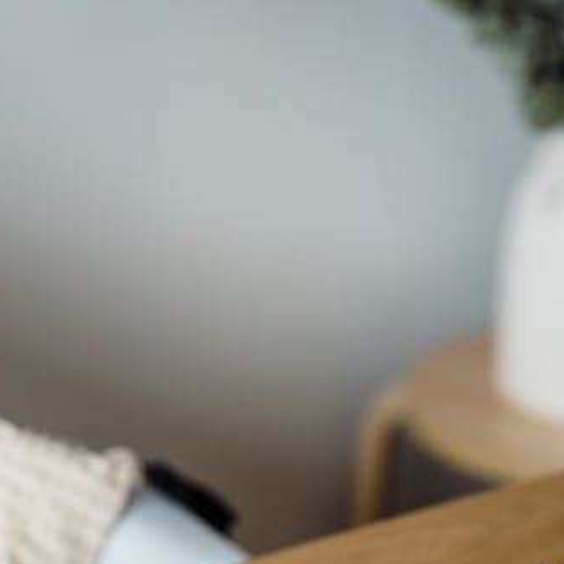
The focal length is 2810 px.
How far off is the wooden stool leg from whoever took this picture (cm)? Digits only.
265
Does the gap between the lens and the surface at (337, 207) exceed 150 cm?
yes
Estimate the real-world distance between the wooden stool leg @ (375, 455) and the surface at (337, 207). Give it in cm. Digits only.
25
is the surface at (402, 334) more distant from the lens than the surface at (156, 36)
yes
Please tell me the depth of the surface at (286, 142) as seen from the camera. Give it in cm. Digits only.
262
Could you tell me how far apart the surface at (156, 36) and the surface at (402, 334) really are (cm)? Digits only.
53
